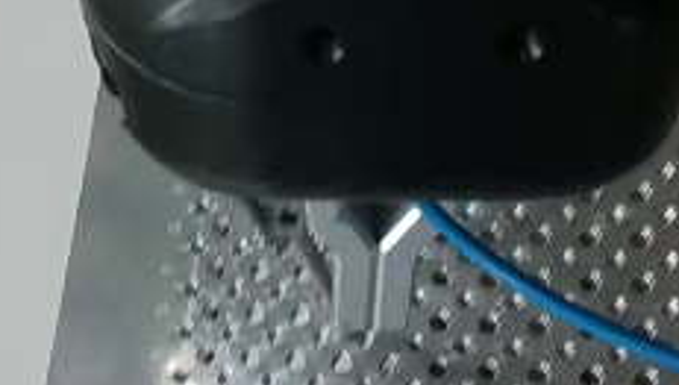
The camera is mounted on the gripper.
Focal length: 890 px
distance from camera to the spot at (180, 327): 395 mm
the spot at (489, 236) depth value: 393 mm
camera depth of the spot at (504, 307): 375 mm
